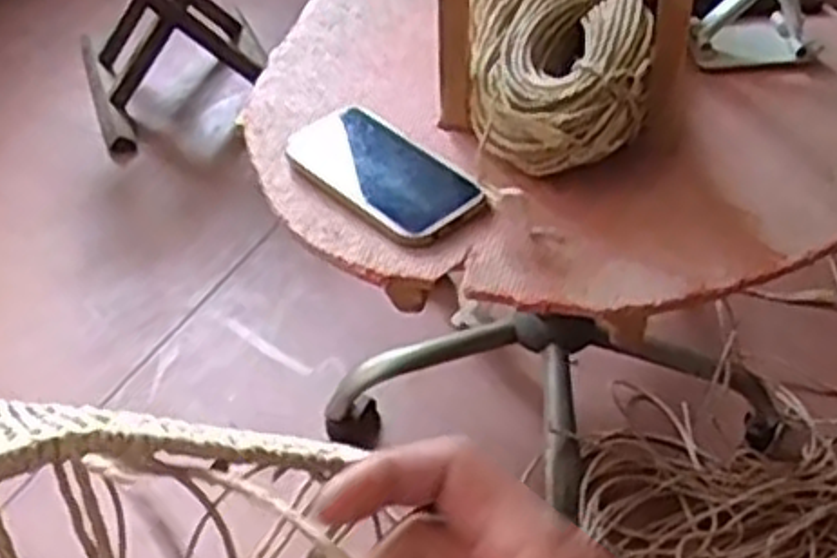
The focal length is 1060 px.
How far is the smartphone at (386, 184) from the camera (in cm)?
82.0
